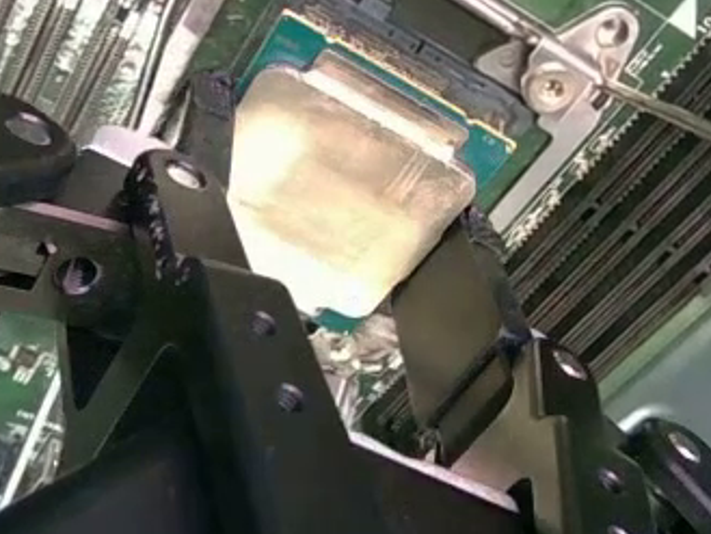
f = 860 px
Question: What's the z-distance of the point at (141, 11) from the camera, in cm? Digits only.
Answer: 14.3

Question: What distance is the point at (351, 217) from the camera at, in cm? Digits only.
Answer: 14.8

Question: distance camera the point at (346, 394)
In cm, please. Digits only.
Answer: 20.1

